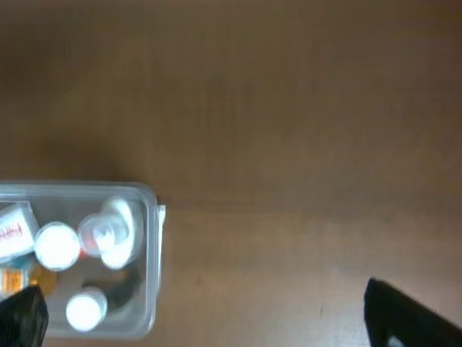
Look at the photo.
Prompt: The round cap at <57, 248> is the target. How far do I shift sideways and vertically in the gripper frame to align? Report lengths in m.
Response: The in-plane displacement from the gripper axis to the round cap at <57, 248> amounts to 0.103 meters left and 0.078 meters down.

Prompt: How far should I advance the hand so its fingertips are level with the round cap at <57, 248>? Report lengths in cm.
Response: The fingertips would come level with the round cap at <57, 248> after a forward move of 13.5 centimeters.

